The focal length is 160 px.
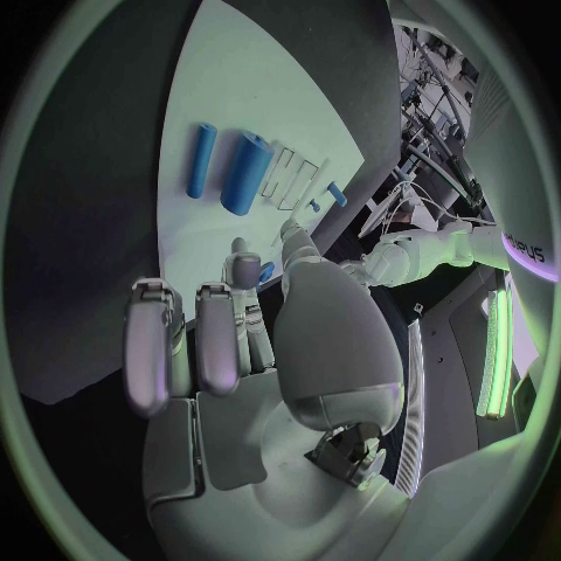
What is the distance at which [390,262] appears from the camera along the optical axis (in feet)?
1.091

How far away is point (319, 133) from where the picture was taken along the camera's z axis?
17.2cm

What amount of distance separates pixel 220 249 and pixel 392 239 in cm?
42.3

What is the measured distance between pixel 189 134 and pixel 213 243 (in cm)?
12.8

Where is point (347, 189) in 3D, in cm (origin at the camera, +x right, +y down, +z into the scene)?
(19.5, -19.8, 38.0)

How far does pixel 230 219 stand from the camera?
0.195 metres

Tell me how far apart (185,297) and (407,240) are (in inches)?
21.31

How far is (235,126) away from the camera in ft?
0.358

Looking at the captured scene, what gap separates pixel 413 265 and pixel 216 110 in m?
0.489

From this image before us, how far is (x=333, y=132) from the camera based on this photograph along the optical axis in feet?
0.606

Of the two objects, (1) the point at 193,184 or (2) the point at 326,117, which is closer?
(1) the point at 193,184

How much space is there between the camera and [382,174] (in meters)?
0.490

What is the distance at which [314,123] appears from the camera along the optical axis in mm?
155

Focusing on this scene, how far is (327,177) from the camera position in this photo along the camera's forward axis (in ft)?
0.850

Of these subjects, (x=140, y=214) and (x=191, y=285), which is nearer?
(x=140, y=214)

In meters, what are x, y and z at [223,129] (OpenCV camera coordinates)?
(-0.044, -0.101, 0.104)

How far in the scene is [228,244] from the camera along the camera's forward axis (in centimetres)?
23.3

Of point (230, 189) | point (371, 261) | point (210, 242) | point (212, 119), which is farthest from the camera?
point (371, 261)

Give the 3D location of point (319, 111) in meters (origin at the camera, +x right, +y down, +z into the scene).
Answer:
(0.052, -0.163, 0.144)

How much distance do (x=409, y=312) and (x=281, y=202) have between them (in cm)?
326.7

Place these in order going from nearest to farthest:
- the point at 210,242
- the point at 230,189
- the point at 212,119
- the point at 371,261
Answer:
1. the point at 212,119
2. the point at 230,189
3. the point at 210,242
4. the point at 371,261

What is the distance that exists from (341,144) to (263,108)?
0.174 m

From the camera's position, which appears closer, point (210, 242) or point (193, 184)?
point (193, 184)
